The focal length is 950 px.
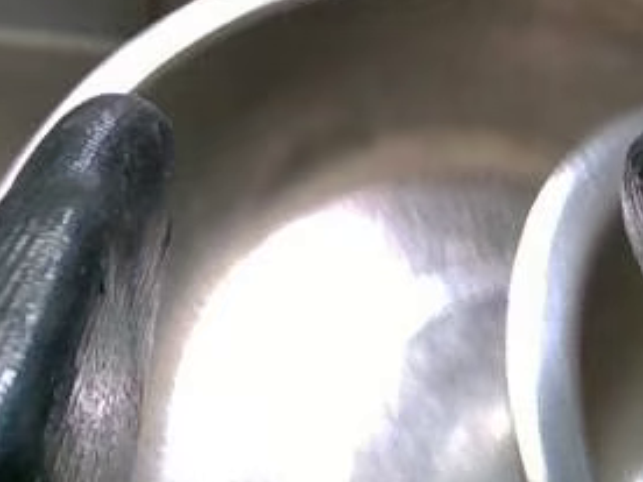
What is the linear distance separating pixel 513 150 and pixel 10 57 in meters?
0.35

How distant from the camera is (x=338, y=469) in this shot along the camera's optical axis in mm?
139

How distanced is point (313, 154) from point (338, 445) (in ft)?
0.17

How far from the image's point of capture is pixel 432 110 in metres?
0.18

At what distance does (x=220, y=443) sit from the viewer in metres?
0.14

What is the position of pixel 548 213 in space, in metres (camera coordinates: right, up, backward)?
(0.030, 0.004, -0.128)

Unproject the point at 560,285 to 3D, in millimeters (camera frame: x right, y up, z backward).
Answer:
(29, -5, -117)

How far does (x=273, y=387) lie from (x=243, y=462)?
12mm

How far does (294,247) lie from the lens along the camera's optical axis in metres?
0.16

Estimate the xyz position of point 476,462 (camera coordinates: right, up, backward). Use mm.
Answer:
(23, -32, -146)

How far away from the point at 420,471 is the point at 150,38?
0.254ft

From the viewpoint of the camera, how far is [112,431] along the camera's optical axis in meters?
0.07

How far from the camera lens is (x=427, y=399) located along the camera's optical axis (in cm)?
14.9

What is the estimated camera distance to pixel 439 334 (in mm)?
157

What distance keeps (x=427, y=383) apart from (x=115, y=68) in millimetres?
68

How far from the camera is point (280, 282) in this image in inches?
6.02

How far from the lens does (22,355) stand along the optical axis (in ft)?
0.20

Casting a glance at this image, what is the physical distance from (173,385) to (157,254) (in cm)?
5.3
